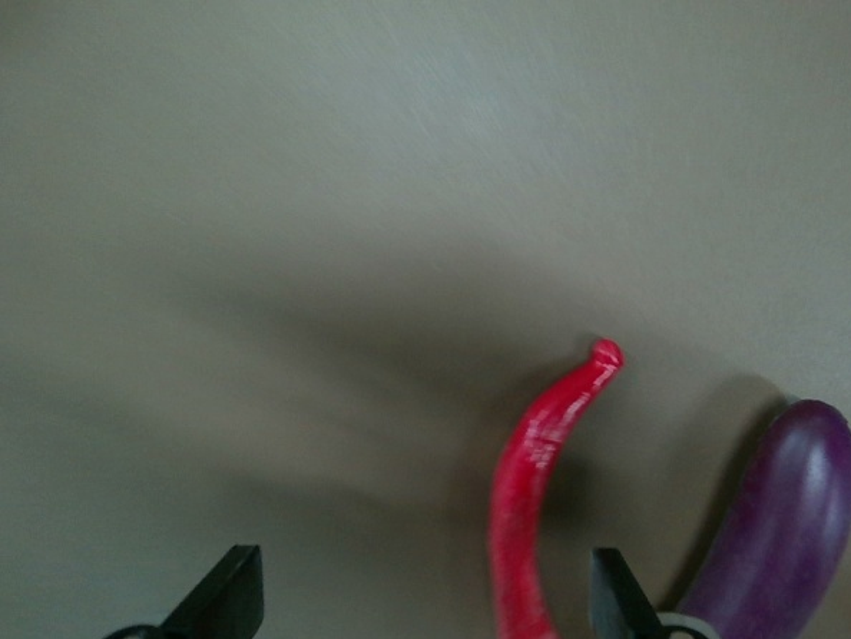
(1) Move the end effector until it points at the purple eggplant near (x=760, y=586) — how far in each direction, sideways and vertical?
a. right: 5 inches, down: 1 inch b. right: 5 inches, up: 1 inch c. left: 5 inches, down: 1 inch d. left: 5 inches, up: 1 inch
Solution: a
